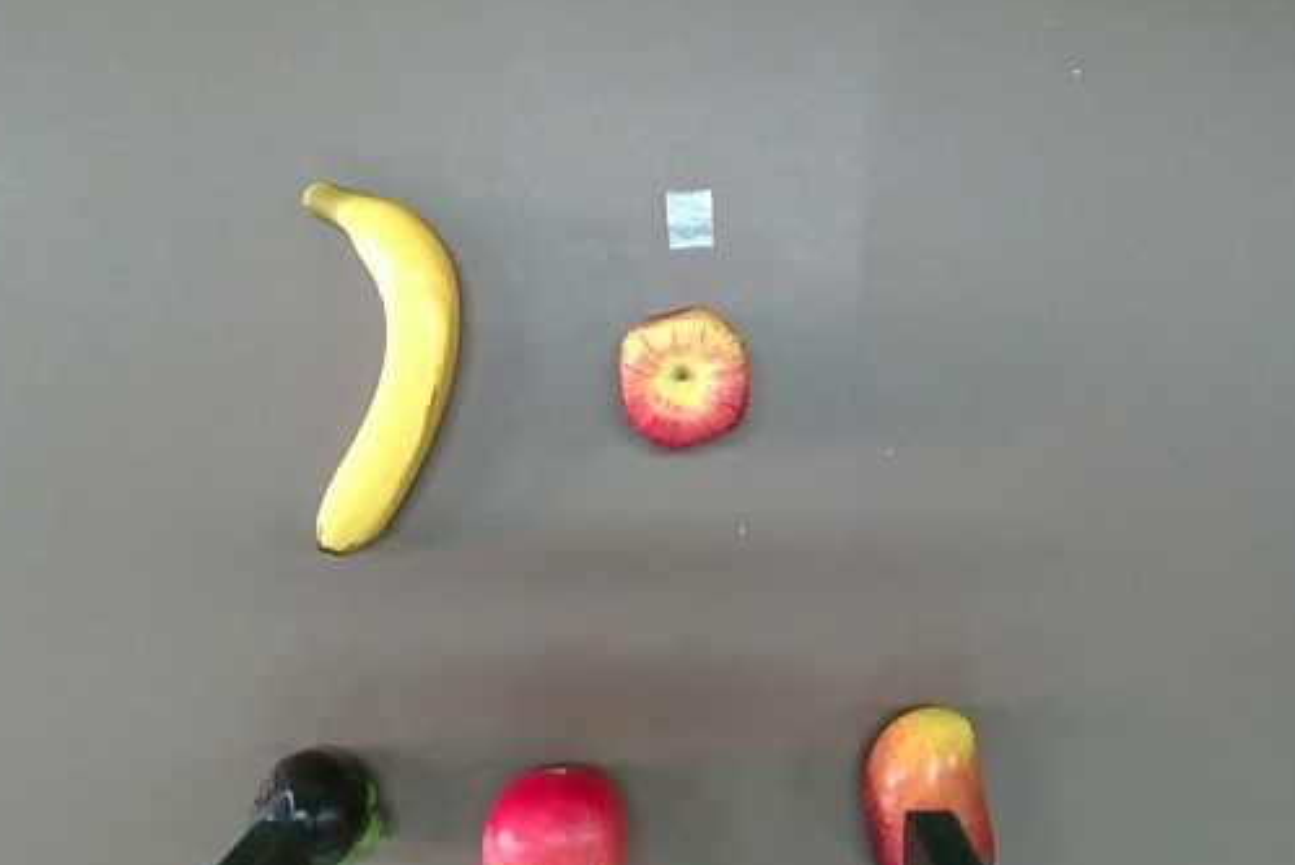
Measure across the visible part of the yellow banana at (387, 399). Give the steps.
Physical size ≈ 16.4 cm
Endpoints: (379, 198), (393, 517)
Apparent size = √((393 - 379)² + (517 - 198)²) = 319 px
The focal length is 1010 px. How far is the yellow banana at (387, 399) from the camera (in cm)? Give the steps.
Depth = focal length × physical size / apparent size = 1010 × 16.4 / 319 = 51.9 cm
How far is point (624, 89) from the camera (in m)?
0.521
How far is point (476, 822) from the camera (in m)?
0.565
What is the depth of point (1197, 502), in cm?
54.4
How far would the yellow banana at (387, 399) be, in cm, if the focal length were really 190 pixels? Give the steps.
Depth = focal length × physical size / apparent size = 190 × 16.4 / 319 = 9.8 cm
